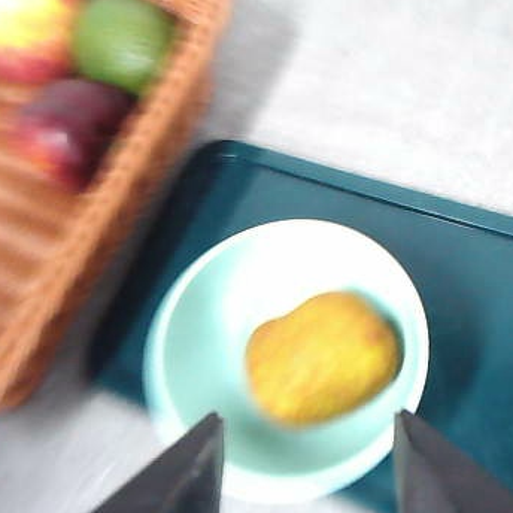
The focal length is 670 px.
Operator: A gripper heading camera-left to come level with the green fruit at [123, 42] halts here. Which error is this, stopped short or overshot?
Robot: stopped short
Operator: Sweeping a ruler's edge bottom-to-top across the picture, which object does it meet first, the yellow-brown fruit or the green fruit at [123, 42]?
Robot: the yellow-brown fruit
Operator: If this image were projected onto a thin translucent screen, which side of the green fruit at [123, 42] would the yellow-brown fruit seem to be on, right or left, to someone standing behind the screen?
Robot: left
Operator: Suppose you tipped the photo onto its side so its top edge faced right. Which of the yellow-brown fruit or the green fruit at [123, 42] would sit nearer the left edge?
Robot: the yellow-brown fruit
